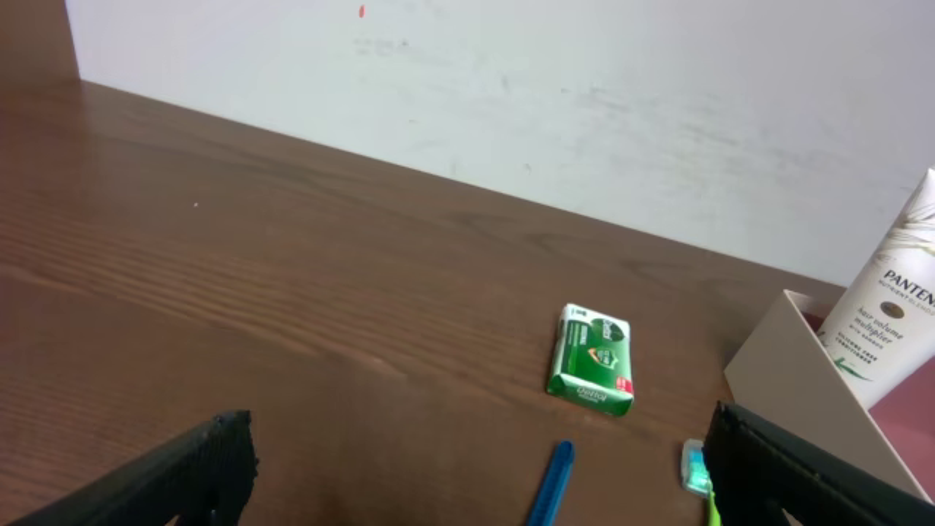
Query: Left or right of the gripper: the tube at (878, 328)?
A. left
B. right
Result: B
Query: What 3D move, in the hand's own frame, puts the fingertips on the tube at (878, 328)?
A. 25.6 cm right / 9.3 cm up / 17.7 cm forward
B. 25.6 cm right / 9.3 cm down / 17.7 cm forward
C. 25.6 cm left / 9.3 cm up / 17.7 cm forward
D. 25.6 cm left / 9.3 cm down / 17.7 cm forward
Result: B
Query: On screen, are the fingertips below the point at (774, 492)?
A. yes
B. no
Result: B
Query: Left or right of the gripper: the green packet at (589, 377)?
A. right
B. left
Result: A
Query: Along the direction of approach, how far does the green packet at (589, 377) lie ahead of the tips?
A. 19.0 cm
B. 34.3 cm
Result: A
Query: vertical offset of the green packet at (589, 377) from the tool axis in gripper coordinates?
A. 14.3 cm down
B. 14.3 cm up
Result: A
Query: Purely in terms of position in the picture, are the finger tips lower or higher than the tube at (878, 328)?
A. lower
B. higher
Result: A
